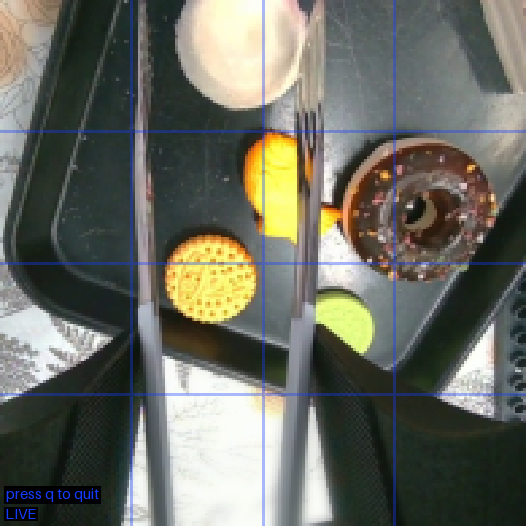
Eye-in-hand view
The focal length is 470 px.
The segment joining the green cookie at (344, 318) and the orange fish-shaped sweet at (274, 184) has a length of 3.4in.
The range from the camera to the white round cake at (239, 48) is 7.3in.
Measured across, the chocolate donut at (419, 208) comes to 2.6in.
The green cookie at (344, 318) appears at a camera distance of 10.1in.
